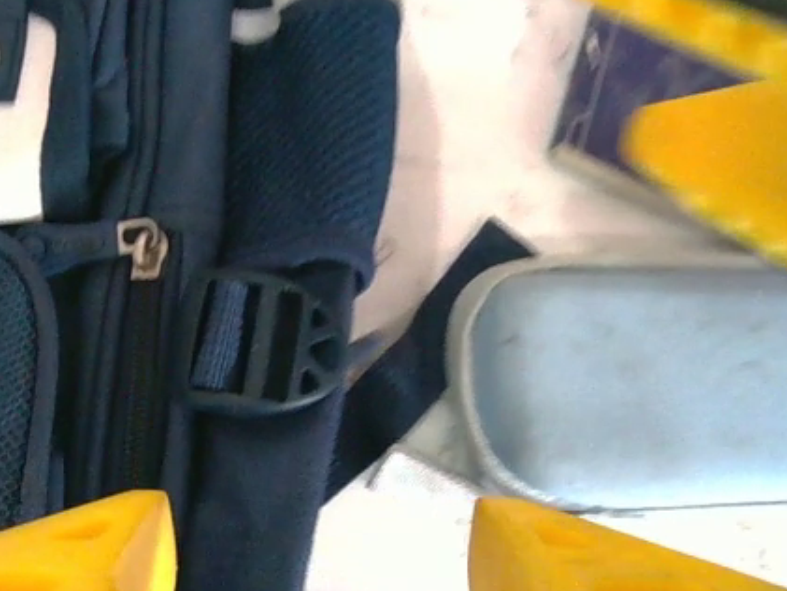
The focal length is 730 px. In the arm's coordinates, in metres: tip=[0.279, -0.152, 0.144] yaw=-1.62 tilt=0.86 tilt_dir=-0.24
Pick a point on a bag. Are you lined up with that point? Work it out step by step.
Bag: at (58, 113)
Spot straight below the gripper: (250, 540)
Error right in the picture ≈ -0.053 m
Error up in the picture ≈ 0.101 m
Picture right, in the arm's axes = (cos(yaw), sin(yaw)) = (cos(-1.62), sin(-1.62)) = (-0.049, -0.999)
Picture up, in the arm's axes = (-sin(yaw), cos(yaw)) = (0.999, -0.049)
Move = error right * picture right + error up * picture up = -0.053 * (-0.049, -0.999) + 0.101 * (0.999, -0.049) = (0.103, 0.048) m
Goal = tip + move = (0.279, -0.152) + (0.103, 0.048) = (0.382, -0.104) m
Distance to move = sqrt(0.103^2 + 0.048^2) = 0.114 m
Lined up (within 0.02 m)? 0.114 >= 0.02, so no
